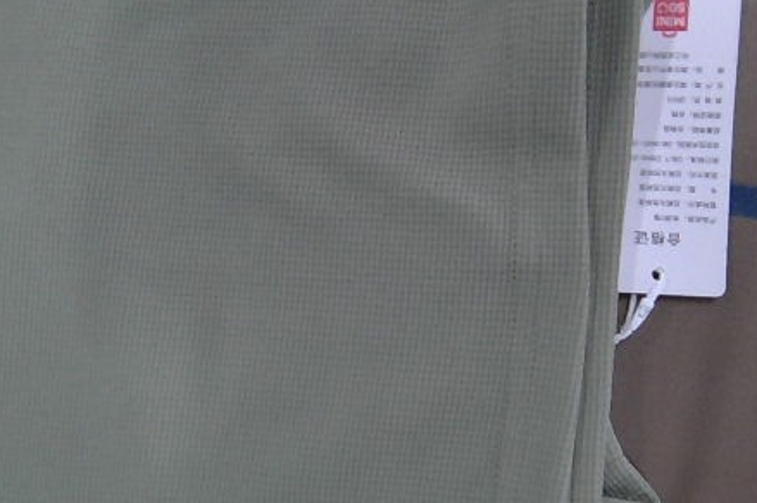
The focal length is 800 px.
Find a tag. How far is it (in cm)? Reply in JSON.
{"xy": [680, 176], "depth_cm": 24.9}
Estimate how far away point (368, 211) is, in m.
0.255
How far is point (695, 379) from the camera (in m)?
0.249
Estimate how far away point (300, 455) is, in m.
0.258
